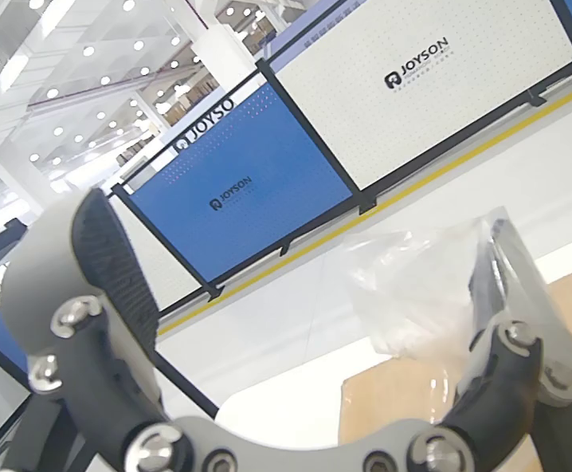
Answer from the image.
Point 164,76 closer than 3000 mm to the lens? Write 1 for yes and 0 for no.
0
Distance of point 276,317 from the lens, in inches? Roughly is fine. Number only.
88
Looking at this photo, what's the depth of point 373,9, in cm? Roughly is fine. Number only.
200
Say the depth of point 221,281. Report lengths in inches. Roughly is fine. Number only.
127
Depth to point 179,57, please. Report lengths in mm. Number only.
4946
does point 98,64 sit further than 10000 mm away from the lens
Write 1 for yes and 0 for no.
0
